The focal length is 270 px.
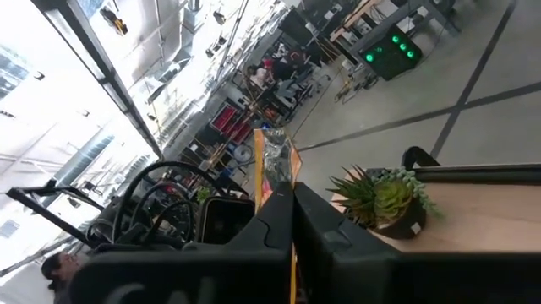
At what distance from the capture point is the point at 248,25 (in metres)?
4.672

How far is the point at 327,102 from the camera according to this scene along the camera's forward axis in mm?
5220

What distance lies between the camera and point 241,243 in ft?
0.201

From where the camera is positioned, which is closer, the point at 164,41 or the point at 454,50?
the point at 454,50

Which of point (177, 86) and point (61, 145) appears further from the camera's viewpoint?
point (177, 86)

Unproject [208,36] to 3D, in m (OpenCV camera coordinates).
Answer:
(-1.030, -1.933, 4.583)

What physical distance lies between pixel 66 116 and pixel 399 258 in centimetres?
431.0

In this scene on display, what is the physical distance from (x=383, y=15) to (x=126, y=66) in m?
3.508

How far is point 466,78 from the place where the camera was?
235.3 cm

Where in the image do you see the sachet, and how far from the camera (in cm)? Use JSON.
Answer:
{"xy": [272, 165], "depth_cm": 11.0}

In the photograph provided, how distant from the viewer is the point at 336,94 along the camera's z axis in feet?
16.497

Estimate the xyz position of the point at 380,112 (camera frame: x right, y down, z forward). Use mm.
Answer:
(1326, -481, 3309)

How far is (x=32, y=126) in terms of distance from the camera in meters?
3.101

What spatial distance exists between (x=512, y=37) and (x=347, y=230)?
3042 millimetres

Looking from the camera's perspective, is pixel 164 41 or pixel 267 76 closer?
pixel 164 41

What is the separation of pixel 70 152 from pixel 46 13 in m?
2.280

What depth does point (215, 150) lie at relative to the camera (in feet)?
15.645

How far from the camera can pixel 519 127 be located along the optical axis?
1604 millimetres
